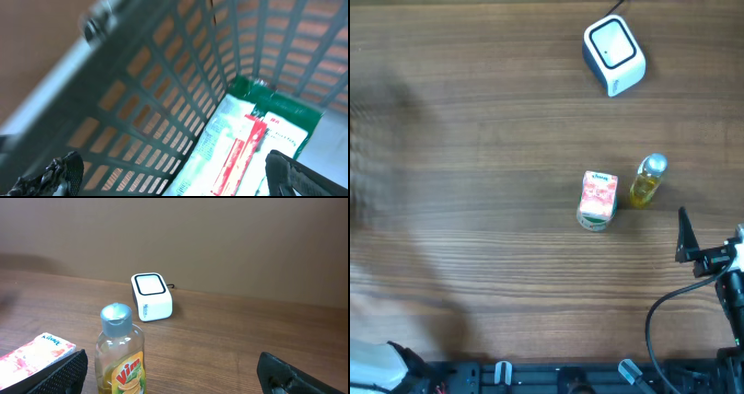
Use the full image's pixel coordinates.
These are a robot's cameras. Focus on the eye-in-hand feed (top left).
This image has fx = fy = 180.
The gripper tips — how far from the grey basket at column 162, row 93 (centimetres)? 10.0 cm
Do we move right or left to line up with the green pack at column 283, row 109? right
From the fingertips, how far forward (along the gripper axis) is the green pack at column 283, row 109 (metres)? 0.167 m
